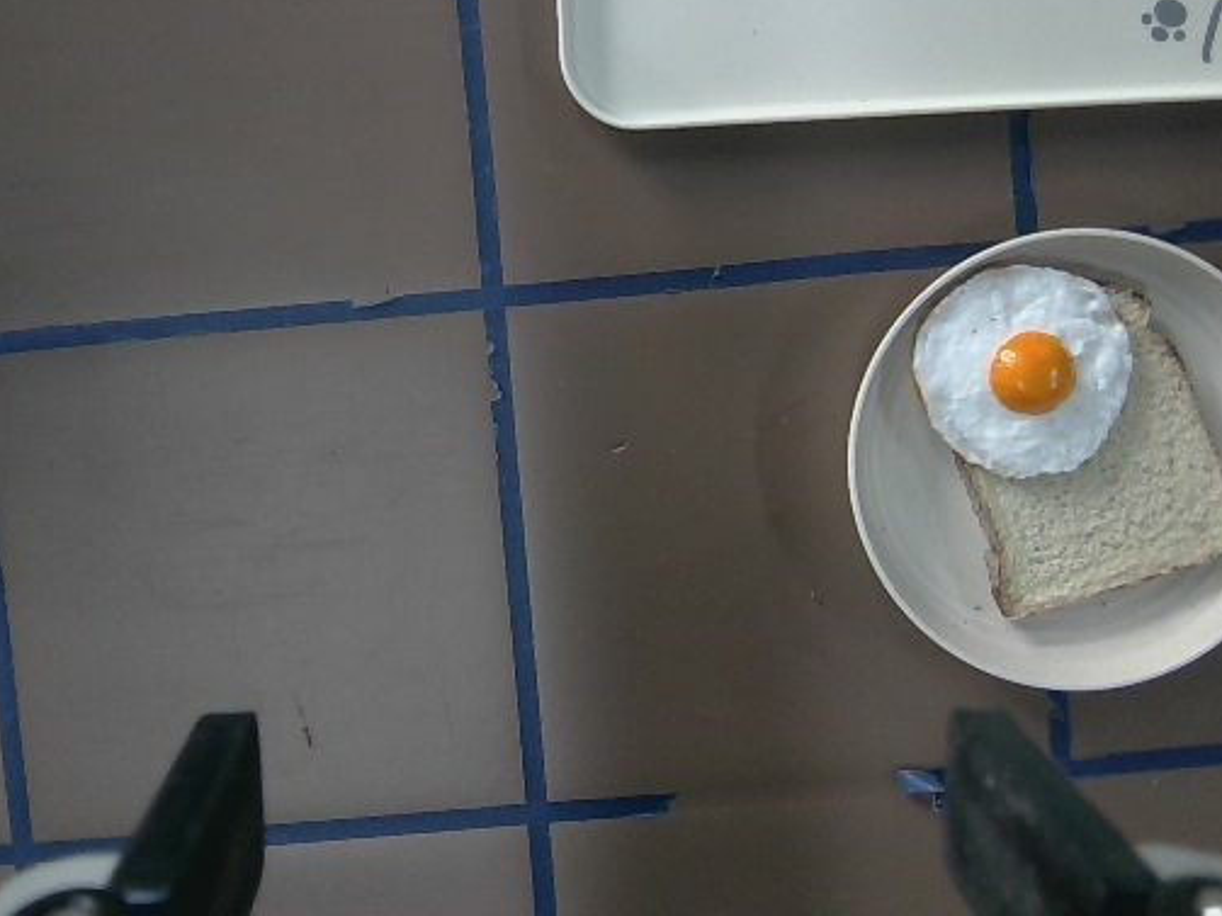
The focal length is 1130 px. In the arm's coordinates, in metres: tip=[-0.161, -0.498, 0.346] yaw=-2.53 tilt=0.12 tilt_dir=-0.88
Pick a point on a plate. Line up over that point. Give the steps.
Plate: pixel (1135, 635)
Spot straight below the gripper: (550, 468)
Error right in the picture ≈ 0.254 m
Error up in the picture ≈ -0.077 m
Picture right, in the arm's axes = (cos(yaw), sin(yaw)) = (cos(-2.53), sin(-2.53)) = (-0.819, -0.574)
Picture up, in the arm's axes = (-sin(yaw), cos(yaw)) = (0.574, -0.819)
Move = error right × picture right + error up × picture up = 0.254 × (-0.819, -0.574) + (-0.077) × (0.574, -0.819) = (-0.252, -0.083) m
Target = tip + move = (-0.161, -0.498) + (-0.252, -0.083) = (-0.413, -0.581) m
Length of the move = √((-0.252)² + (-0.083)²) = 0.265 m
Lined up to begin with (within 0.02 m)? 0.265 ≥ 0.02, so no
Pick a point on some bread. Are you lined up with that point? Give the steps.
Bread: pixel (1145, 509)
Spot straight below the gripper: (550, 468)
Error right in the picture ≈ 0.256 m
Error up in the picture ≈ -0.020 m
Picture right, in the arm's axes = (cos(yaw), sin(yaw)) = (cos(-2.53), sin(-2.53)) = (-0.819, -0.574)
Picture up, in the arm's axes = (-sin(yaw), cos(yaw)) = (0.574, -0.819)
Move = error right × picture right + error up × picture up = 0.256 × (-0.819, -0.574) + (-0.020) × (0.574, -0.819) = (-0.221, -0.131) m
Target = tip + move = (-0.161, -0.498) + (-0.221, -0.131) = (-0.382, -0.629) m
Length of the move = √((-0.221)² + (-0.131)²) = 0.257 m
Lined up (within 0.02 m)? 0.257 ≥ 0.02, so no
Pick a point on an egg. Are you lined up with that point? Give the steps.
Egg: pixel (1021, 363)
Spot straight below the gripper: (550, 468)
Error right in the picture ≈ 0.196 m
Error up in the picture ≈ 0.044 m
Picture right, in the arm's axes = (cos(yaw), sin(yaw)) = (cos(-2.53), sin(-2.53)) = (-0.819, -0.574)
Picture up, in the arm's axes = (-sin(yaw), cos(yaw)) = (0.574, -0.819)
Move = error right × picture right + error up × picture up = 0.196 × (-0.819, -0.574) + 0.044 × (0.574, -0.819) = (-0.135, -0.149) m
Target = tip + move = (-0.161, -0.498) + (-0.135, -0.149) = (-0.296, -0.647) m
Length of the move = √((-0.135)² + (-0.149)²) = 0.201 m
Lined up (within 0.02 m)? 0.201 ≥ 0.02, so no
